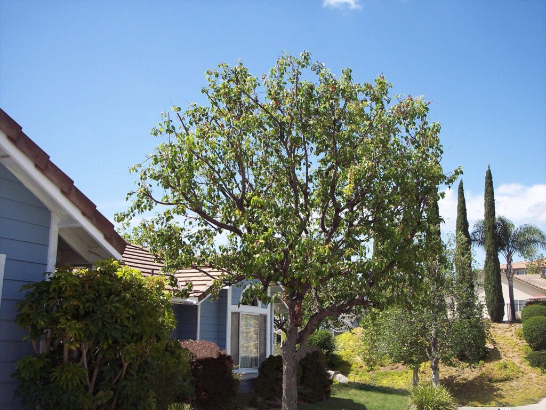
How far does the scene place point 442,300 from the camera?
842 inches

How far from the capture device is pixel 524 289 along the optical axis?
45.7 metres

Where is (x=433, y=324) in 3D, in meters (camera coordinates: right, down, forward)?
(7.10, 5.27, 21.33)

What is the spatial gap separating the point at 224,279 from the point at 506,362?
20.6m

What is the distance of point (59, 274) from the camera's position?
608cm

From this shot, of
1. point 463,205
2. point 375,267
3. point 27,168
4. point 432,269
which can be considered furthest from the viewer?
point 463,205

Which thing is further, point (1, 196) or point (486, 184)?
point (486, 184)

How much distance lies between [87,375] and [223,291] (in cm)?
1081

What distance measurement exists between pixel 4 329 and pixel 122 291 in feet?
4.73

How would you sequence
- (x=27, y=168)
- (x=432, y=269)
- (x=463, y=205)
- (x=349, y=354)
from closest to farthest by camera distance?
(x=27, y=168)
(x=432, y=269)
(x=349, y=354)
(x=463, y=205)

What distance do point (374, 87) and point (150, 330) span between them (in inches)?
328

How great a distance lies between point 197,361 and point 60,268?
7.28m

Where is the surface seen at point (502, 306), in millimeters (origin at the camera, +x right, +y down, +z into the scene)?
(16583, 7338, 34875)

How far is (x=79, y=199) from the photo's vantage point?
652 cm

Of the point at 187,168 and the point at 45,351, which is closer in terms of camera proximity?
the point at 45,351

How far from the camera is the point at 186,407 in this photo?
33.5ft

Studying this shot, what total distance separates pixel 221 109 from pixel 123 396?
7.60 meters

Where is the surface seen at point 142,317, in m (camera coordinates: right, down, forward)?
(-1.72, 1.48, 6.36)

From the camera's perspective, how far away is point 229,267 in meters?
11.8

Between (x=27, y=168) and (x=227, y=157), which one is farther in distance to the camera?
(x=227, y=157)

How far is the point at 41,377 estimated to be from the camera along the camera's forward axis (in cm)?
586

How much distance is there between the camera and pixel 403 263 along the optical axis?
1099 cm

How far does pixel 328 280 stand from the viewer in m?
12.5
